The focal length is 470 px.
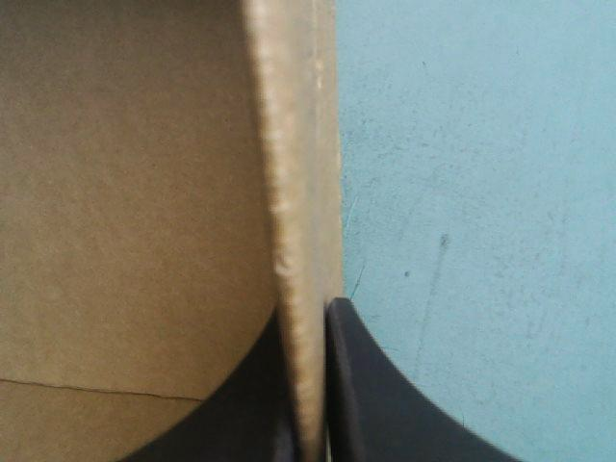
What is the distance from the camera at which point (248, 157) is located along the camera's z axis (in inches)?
6.27

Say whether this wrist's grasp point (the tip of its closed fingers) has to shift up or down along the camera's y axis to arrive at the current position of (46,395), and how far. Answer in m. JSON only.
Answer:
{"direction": "down", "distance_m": 0.044}

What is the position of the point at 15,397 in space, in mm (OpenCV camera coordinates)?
(-118, 77, 194)

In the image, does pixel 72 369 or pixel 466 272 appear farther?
pixel 466 272

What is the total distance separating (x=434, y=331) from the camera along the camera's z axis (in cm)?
34.0

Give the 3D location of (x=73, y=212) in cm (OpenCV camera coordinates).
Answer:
(-8.5, 0.1, 17.4)

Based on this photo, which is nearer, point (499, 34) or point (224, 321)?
point (224, 321)

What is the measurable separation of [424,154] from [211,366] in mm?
245

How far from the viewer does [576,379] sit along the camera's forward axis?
1.081ft

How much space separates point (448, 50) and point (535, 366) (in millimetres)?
246

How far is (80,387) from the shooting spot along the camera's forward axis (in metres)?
0.20

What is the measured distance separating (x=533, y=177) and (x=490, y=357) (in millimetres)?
137

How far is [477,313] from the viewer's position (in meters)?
0.34

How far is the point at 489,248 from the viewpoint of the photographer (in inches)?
13.83

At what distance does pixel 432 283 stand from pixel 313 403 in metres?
0.28

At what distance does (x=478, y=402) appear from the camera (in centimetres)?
32.7

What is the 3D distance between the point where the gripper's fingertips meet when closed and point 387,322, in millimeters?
232

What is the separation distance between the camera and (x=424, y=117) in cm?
37.3

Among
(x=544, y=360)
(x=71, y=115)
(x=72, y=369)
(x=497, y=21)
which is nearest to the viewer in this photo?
(x=71, y=115)

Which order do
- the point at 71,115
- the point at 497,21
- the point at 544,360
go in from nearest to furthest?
the point at 71,115, the point at 544,360, the point at 497,21

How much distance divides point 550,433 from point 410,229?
0.16 metres

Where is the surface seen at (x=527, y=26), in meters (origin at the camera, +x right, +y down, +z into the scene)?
(0.177, -0.147, 0.386)

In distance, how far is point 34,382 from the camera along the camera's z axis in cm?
19.9

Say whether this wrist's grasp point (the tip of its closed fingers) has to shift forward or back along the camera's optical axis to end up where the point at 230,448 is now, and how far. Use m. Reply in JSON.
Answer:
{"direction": "back", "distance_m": 0.061}

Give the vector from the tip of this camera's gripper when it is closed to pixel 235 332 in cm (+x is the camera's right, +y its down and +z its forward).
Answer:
(-2.8, 1.5, 5.7)

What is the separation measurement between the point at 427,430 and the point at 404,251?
0.29m

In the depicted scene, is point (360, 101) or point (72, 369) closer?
point (72, 369)
